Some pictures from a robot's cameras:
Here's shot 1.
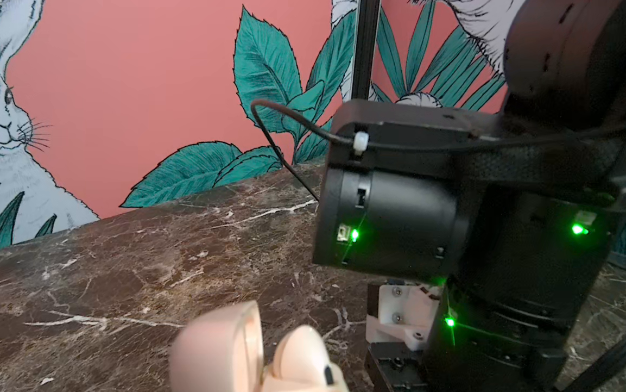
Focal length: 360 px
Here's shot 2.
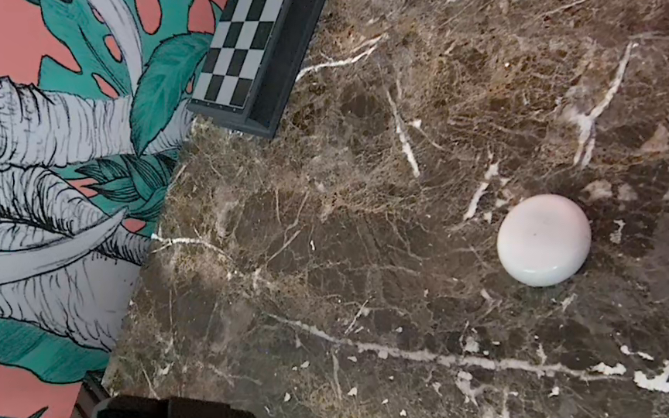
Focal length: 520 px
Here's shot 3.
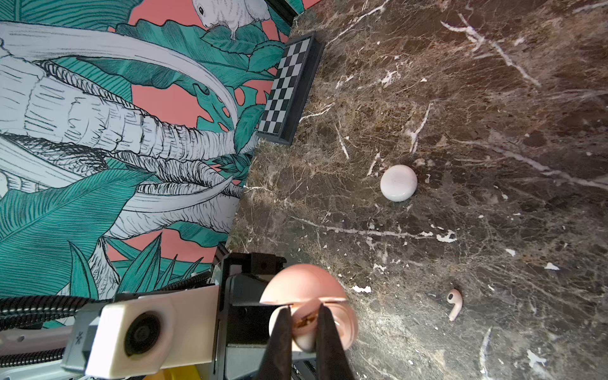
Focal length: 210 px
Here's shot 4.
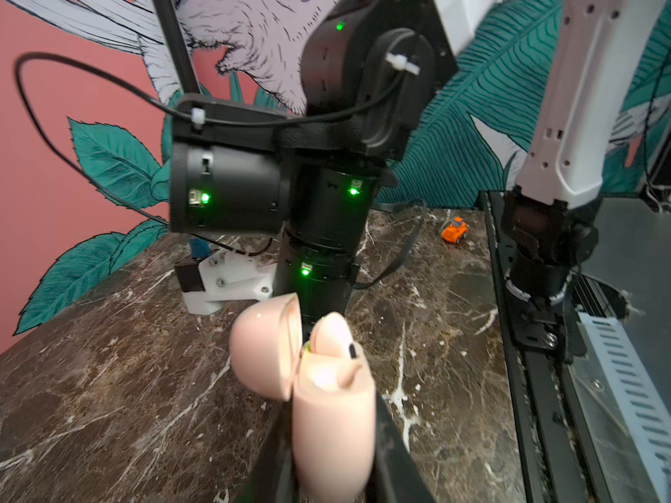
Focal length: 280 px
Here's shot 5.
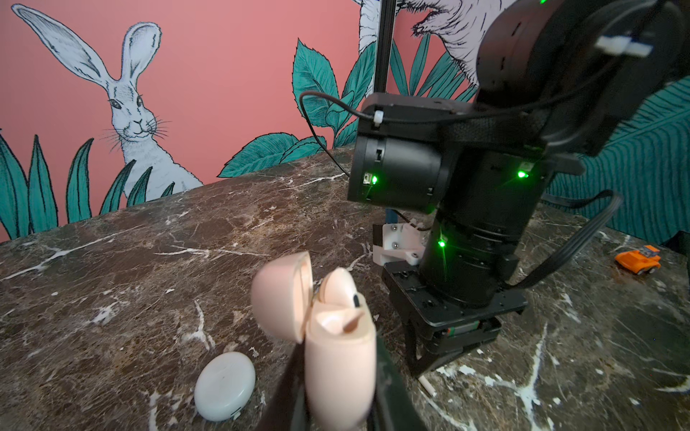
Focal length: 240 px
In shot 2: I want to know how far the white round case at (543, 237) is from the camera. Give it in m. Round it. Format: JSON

{"answer_m": 0.30}

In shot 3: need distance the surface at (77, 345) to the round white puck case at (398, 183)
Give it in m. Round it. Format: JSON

{"answer_m": 0.33}

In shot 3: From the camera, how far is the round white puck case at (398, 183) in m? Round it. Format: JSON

{"answer_m": 0.30}

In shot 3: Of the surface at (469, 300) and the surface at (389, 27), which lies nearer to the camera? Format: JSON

{"answer": "surface at (469, 300)"}

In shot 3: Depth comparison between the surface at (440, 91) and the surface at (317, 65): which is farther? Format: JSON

{"answer": "surface at (317, 65)"}

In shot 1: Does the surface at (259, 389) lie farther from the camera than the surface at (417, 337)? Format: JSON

{"answer": false}

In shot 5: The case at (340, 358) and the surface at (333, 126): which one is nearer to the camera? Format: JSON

{"answer": "case at (340, 358)"}

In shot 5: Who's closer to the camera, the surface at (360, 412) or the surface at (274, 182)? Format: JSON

{"answer": "surface at (360, 412)"}

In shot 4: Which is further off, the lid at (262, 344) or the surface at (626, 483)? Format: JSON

{"answer": "surface at (626, 483)"}

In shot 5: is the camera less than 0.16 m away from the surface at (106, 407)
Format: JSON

{"answer": false}

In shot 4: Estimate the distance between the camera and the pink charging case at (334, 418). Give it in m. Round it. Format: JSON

{"answer_m": 0.06}

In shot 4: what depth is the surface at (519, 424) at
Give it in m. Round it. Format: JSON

{"answer_m": 0.29}

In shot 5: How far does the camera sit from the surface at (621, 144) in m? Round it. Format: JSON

{"answer_m": 0.46}

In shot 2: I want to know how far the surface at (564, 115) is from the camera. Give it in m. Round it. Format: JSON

{"answer_m": 0.34}

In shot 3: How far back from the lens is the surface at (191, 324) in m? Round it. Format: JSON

{"answer_m": 0.15}

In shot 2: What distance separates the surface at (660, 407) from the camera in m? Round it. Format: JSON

{"answer_m": 0.26}

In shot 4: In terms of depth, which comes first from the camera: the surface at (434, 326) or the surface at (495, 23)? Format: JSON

{"answer": "surface at (434, 326)"}

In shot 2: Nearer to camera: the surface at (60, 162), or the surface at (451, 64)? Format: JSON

{"answer": "surface at (451, 64)"}

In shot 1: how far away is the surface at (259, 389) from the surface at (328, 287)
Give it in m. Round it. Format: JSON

{"answer_m": 0.35}

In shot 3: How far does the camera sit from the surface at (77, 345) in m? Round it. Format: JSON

{"answer_m": 0.11}

